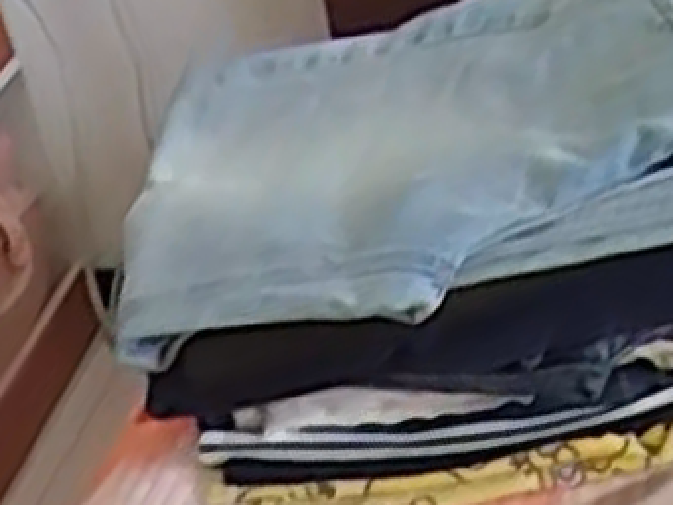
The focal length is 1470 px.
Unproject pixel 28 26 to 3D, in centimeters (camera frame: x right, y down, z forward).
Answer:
(-30.9, -22.7, 153.0)

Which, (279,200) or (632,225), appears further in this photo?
(279,200)

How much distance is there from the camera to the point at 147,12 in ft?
4.918

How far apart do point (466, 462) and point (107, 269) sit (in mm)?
929

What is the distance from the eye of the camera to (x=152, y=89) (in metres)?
1.541

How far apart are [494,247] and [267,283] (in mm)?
122

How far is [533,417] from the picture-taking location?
33.29 inches

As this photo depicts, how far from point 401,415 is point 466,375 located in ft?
0.178

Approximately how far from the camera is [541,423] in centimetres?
84.3

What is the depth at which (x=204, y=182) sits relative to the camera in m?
0.910

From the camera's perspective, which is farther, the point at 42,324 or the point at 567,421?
the point at 42,324

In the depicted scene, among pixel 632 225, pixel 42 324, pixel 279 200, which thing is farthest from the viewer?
pixel 42 324

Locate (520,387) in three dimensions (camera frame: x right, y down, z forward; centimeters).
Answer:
(10.5, 7.8, 83.6)

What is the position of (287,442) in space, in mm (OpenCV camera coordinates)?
(-29, 113, 873)

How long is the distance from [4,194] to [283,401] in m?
0.733

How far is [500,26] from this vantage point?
0.938 meters

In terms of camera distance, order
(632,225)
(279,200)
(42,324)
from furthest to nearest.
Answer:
(42,324) > (279,200) > (632,225)

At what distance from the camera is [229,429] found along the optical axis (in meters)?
0.886

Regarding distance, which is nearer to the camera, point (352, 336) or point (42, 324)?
point (352, 336)

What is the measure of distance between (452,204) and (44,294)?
0.953 meters

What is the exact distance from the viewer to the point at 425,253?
76.3 cm

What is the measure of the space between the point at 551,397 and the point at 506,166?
0.140 meters

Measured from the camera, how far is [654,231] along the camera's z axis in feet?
2.517
